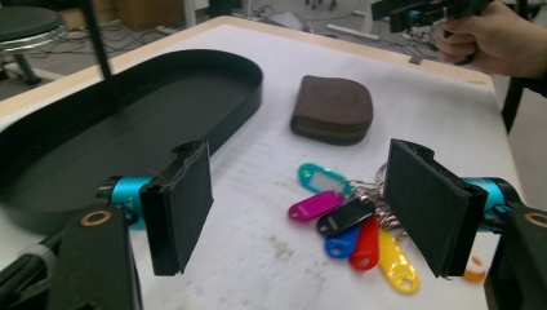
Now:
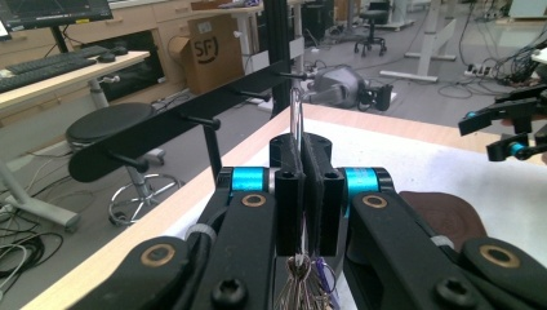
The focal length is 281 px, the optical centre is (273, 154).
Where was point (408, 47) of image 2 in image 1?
[356, 5]
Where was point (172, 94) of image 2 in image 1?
[98, 23]
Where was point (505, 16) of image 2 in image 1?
out of view
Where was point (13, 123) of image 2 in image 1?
out of view
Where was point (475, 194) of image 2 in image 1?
[375, 86]
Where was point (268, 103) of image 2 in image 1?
hidden
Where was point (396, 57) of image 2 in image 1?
[344, 13]
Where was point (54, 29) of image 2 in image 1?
out of view
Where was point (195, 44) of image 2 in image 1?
out of view
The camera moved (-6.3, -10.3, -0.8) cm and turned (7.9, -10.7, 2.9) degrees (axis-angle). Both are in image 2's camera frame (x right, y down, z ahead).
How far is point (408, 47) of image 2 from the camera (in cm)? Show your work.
Match in image 1: (356, 5)
Lens distortion: small
Without the rotation = (356, 5) rotated by (-7.9, 10.7, -2.9) degrees = (403, 38)
Shift in y = 38 − 47 = -9 px, too small to triangulate
Depth ≈ 319.7 cm
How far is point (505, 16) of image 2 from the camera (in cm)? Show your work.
Match in image 1: out of view, so can't triangulate
Depth ≈ 309.7 cm
